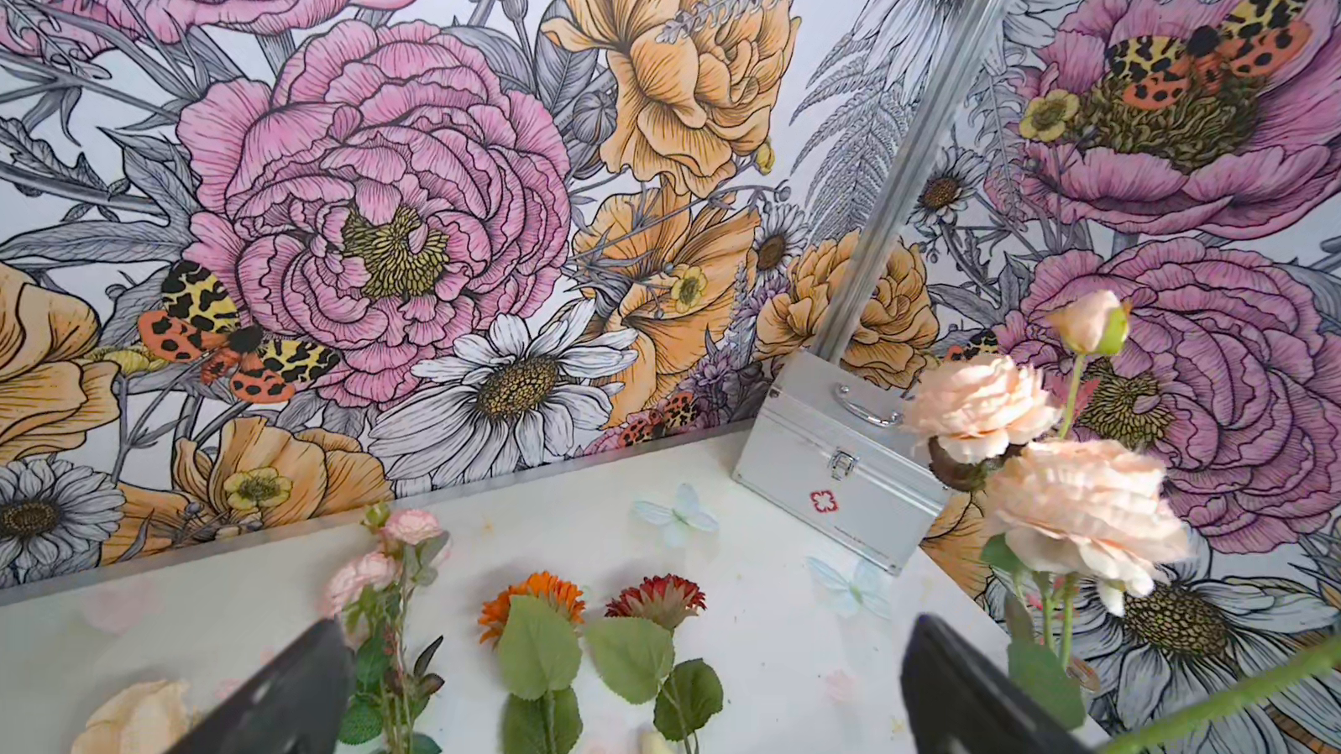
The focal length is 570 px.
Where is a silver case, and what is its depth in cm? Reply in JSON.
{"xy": [814, 448], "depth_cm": 77.5}
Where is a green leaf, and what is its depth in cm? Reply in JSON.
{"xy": [630, 645], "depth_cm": 56.4}
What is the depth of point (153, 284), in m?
0.45
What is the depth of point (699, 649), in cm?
61.2
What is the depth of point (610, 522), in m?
0.73
